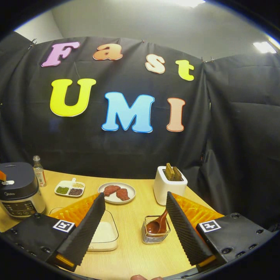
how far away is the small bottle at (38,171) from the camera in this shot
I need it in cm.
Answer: 47.2 centimeters
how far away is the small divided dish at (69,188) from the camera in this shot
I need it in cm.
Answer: 53.6 centimeters
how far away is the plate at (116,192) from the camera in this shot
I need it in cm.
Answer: 58.5 centimeters
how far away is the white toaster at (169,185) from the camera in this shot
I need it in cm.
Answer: 49.1 centimeters
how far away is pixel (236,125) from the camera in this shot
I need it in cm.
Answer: 74.7 centimeters
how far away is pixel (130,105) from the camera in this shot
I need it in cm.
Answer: 83.9 centimeters
